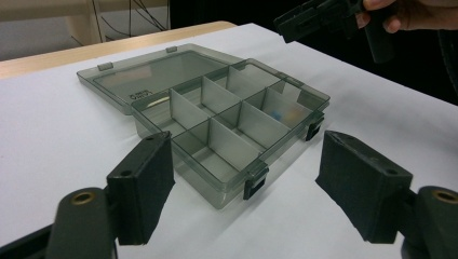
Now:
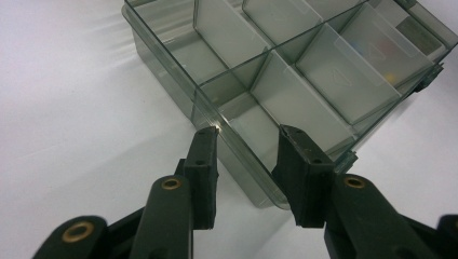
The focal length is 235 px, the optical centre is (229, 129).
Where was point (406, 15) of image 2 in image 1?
[300, 90]
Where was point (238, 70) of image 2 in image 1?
[193, 130]
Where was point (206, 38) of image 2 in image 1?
[178, 120]
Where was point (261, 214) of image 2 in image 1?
[220, 214]
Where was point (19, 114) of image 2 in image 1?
[70, 174]
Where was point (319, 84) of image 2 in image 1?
[253, 136]
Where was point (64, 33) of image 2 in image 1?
[94, 130]
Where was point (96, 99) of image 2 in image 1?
[114, 162]
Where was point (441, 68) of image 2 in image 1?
[322, 113]
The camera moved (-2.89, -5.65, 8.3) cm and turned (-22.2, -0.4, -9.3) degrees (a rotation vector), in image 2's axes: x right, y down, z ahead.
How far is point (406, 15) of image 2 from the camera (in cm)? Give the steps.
Same point in image 1: (300, 90)
Lens distortion: small
Corrected for the turn = (300, 90) rotated by (22.2, 0.4, 9.3) degrees = (327, 0)
Disparity in x = 327 - 406 = -79 px
Pixels from centre = 327 - 229 = 98 px
Depth = (focal length · move right - pixels from centre · move ahead) / disparity = (235 · (-2.89) - 98 · 8.3) / (-79) = (-679.15 - 813.4) / (-79) = -1492.55 / (-79) = 18.9 cm
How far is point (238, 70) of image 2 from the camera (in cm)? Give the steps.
Same point in image 1: (193, 130)
Lens distortion: small
Corrected for the turn = (193, 130) rotated by (22.2, 0.4, 9.3) degrees = (200, 28)
Disparity in y = 28 - 70 = -42 px
Pixels from centre = 28 - 129 = -101 px
Depth = (focal length · move down - pixels from centre · move ahead) / disparity = (235 · (-5.65) - (-101) · 8.3) / (-42) = (-1327.75 - (-838.3)) / (-42) = -489.45 / (-42) = 11.7 cm
